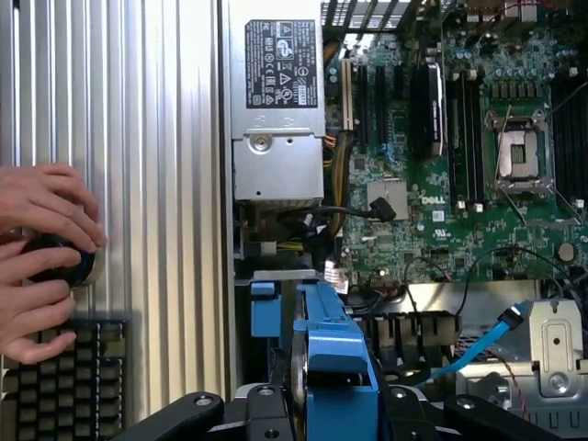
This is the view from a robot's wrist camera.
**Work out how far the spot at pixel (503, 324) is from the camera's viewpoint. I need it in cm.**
29.0 centimetres, roughly.

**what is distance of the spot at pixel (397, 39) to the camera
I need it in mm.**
Roughly 413 millimetres.

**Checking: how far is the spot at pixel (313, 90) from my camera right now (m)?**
I'd estimate 0.257 metres.

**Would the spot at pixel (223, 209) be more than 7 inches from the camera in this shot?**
Yes

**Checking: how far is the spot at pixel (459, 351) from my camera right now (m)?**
Estimated at 0.359 metres.

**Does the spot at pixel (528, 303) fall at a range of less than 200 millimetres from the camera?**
No

